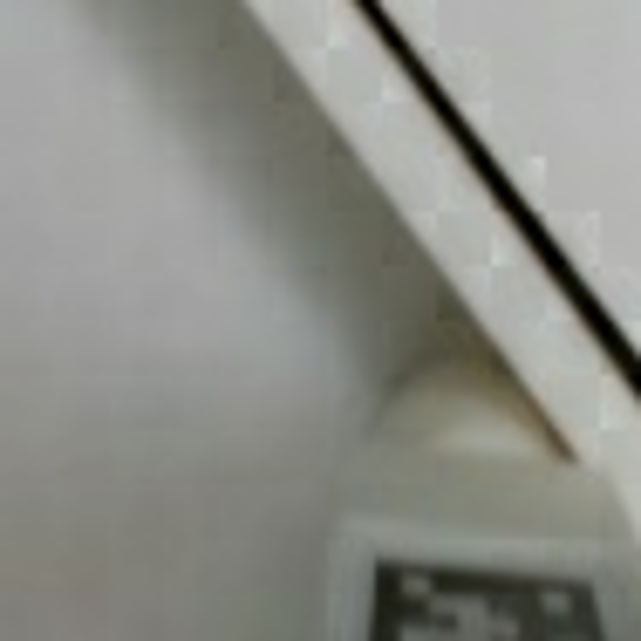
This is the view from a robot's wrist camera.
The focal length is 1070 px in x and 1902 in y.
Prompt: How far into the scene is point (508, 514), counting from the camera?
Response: Roughly 10.9cm.

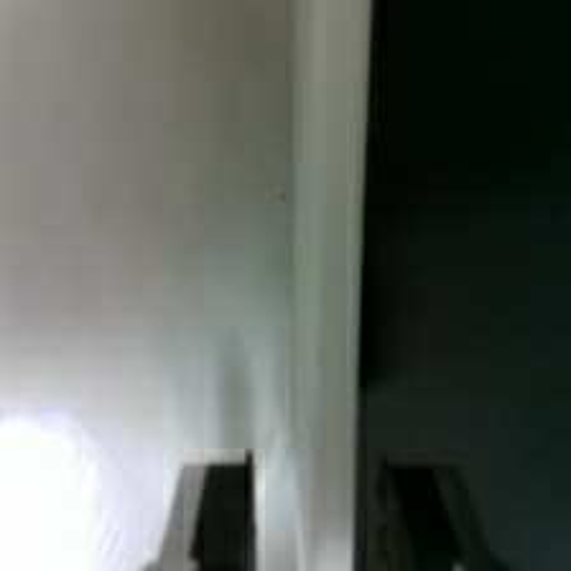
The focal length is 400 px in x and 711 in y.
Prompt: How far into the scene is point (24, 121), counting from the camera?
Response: Roughly 9.3cm.

